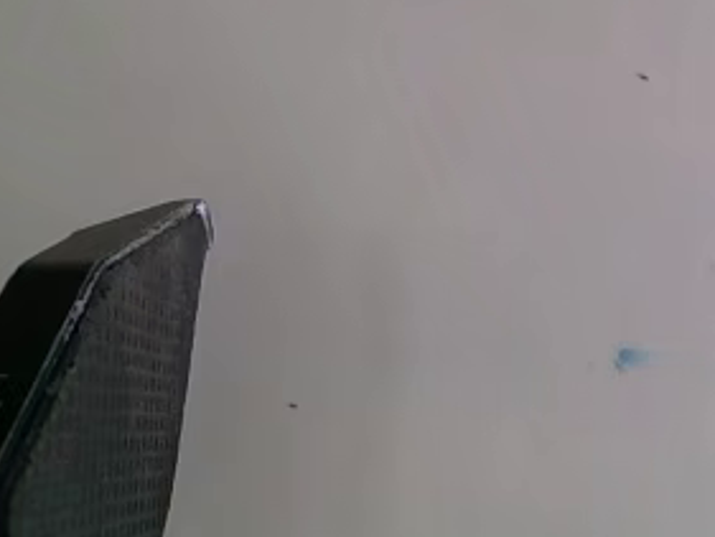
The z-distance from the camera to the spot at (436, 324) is 14.0cm.
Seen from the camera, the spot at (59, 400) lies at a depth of 6.7cm.
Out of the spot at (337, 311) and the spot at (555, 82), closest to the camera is the spot at (337, 311).
